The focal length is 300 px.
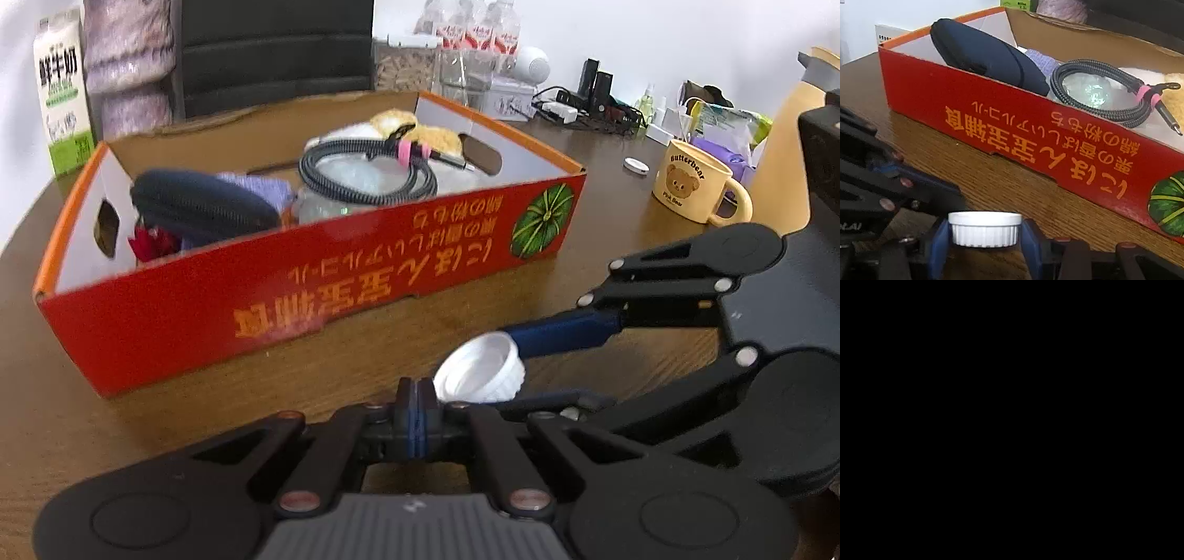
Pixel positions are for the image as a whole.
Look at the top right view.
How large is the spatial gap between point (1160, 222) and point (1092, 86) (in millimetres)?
126

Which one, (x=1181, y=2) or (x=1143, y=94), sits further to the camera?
(x=1181, y=2)

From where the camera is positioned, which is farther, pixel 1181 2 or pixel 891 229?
pixel 1181 2

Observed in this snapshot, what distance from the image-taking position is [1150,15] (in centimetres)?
45.0

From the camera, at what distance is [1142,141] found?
163mm

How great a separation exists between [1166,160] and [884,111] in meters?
0.266

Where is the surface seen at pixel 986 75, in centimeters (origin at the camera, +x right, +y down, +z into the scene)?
(-1.9, -4.8, 22.0)

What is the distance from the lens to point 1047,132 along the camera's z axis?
0.198 metres

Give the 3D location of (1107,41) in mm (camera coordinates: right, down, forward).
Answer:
(125, -127, 361)

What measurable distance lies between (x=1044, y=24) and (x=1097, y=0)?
0.579 feet

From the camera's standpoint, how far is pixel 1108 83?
258 millimetres

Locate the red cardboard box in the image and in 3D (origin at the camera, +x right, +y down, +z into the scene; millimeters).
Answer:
(1045, 138), at (23, -1, 201)

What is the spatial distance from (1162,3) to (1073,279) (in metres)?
0.507

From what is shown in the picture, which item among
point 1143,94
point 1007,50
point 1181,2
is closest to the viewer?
point 1143,94

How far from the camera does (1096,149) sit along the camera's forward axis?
0.184 meters

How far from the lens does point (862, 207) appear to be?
0.102 metres

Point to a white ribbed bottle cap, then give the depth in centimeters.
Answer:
[984, 228], 13.7 centimeters

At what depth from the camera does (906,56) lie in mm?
233

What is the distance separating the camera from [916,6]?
0.970 meters
